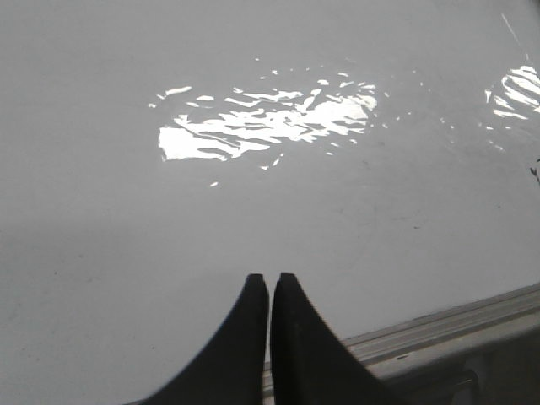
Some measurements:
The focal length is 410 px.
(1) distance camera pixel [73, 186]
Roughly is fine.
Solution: approx. 18 centimetres
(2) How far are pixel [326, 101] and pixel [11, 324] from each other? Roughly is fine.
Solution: approx. 17 centimetres
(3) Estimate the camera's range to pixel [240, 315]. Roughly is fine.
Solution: approx. 9 centimetres
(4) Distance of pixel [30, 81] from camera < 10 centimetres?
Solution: no
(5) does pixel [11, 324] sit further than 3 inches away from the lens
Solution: yes
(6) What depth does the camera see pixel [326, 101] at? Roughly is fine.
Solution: approx. 21 centimetres
